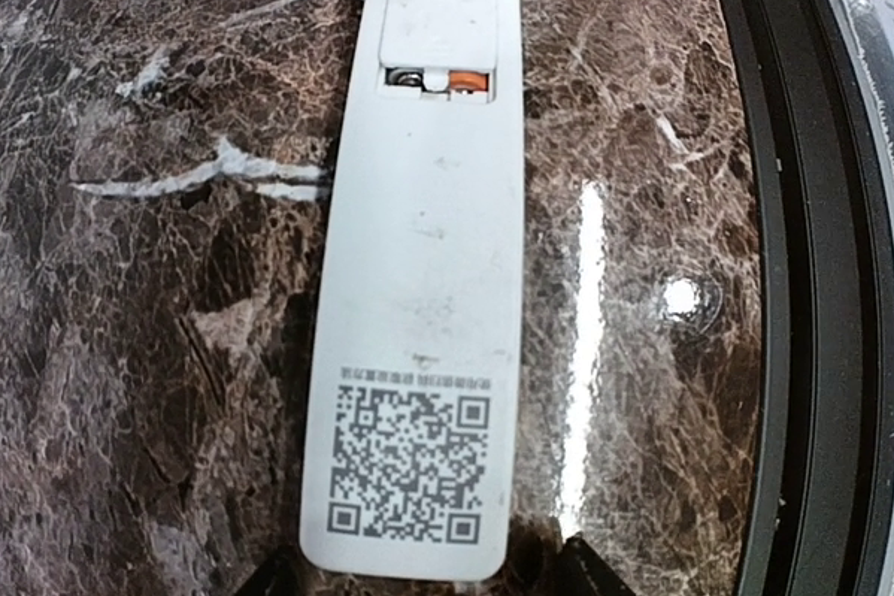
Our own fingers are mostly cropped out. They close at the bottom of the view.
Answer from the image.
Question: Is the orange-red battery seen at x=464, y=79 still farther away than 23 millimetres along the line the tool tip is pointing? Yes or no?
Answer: yes

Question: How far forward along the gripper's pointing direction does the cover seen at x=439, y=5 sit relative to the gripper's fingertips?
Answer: 53 millimetres

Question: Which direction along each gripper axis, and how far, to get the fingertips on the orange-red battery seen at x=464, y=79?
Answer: 6 millimetres to the right, 87 millimetres up, 41 millimetres forward

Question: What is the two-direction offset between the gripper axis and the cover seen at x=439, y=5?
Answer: 1 millimetre to the right, 104 millimetres up

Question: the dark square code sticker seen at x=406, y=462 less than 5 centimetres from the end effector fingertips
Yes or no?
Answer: yes

